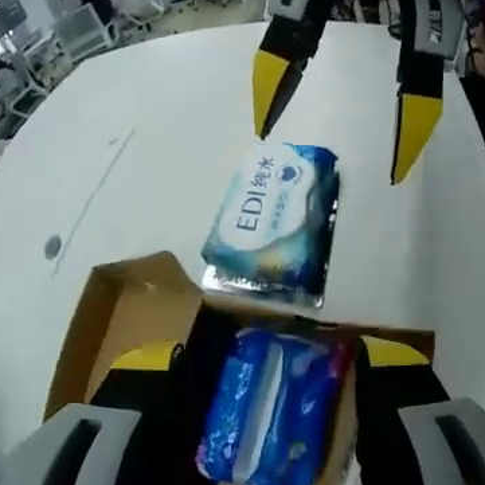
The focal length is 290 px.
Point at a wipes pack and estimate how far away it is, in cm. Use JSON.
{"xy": [269, 238], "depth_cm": 22.4}
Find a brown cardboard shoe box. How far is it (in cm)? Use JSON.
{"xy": [140, 301], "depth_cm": 24.7}
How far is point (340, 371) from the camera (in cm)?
19.2
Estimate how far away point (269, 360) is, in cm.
18.6
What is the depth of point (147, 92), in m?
0.52
